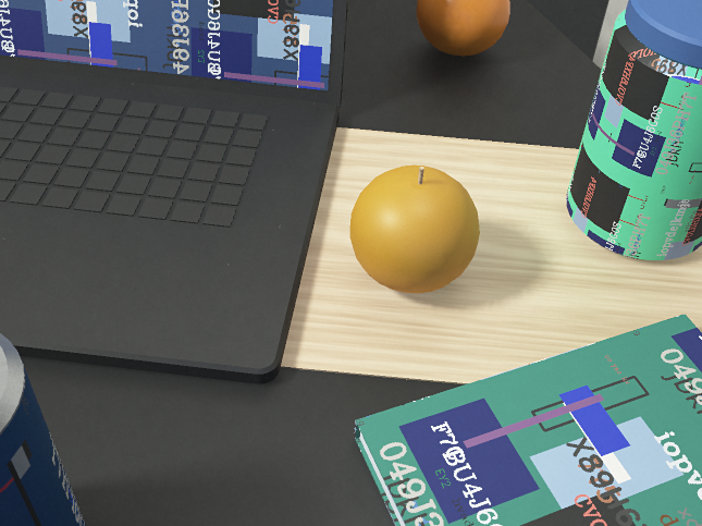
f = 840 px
- viewer distance to the point at 235,303 (centimetres): 44.7
- viewer distance to the point at 219,167 (centimetres): 52.6
- viewer distance to the point at 232,88 (centimetres): 58.3
- viewer distance to the jar @ 675,111 (centimetres): 41.9
- viewer distance to the point at 281,294 (centimetres): 45.2
- viewer distance to the point at 179,104 (centimetres): 57.3
